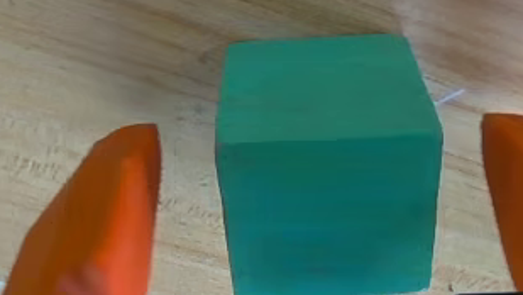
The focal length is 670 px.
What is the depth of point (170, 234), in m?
0.18
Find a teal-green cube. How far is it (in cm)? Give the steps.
Pixel: (329, 139)
Edge pixels: (219, 173), (440, 161)
Apparent size = √((440 − 219)² + (173 − 161)²) = 221 px
Real size ≈ 3.8 cm
Depth = focal length × real size ÷ apparent size = 670 × 3.8 ÷ 221 = 11.5 cm
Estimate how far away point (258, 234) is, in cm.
12.2
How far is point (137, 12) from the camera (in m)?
0.15
